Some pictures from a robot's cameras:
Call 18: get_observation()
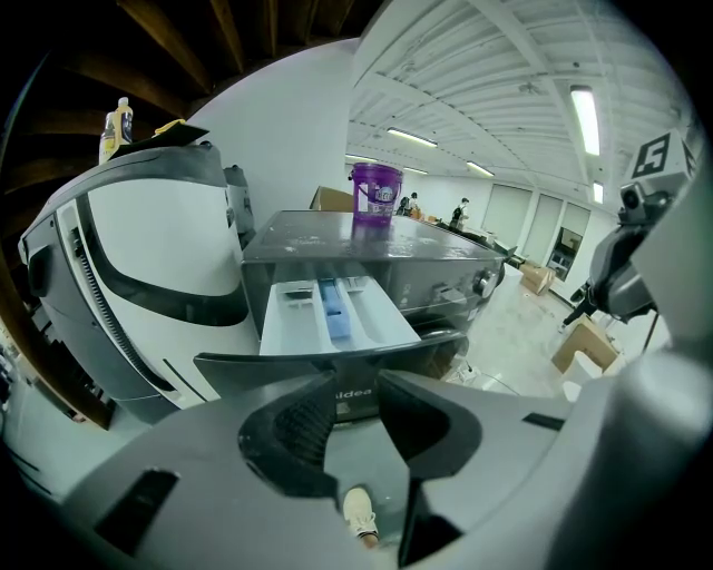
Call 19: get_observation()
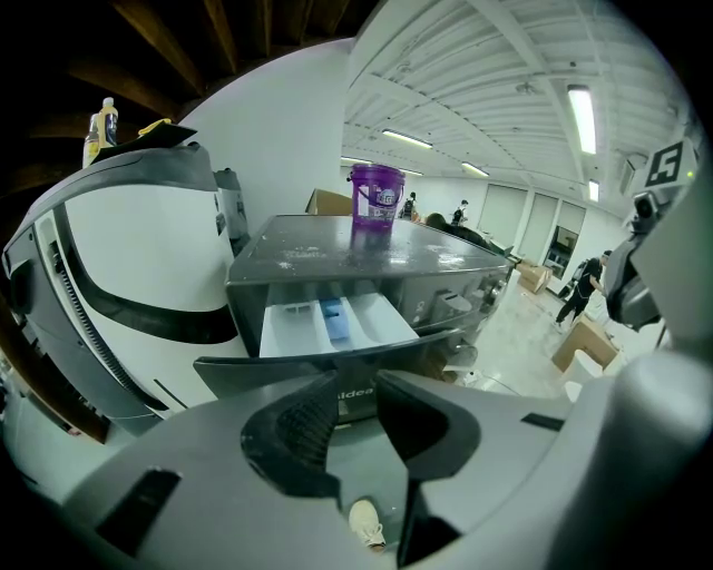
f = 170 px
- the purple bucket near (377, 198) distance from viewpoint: 467 millimeters
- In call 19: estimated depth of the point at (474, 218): 4469 millimeters
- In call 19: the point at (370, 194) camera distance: 463 millimeters
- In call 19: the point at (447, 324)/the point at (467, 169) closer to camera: the point at (447, 324)
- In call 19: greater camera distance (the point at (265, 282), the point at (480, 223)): the point at (480, 223)
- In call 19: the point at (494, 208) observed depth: 3926 millimeters
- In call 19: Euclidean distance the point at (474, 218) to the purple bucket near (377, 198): 5823 millimeters
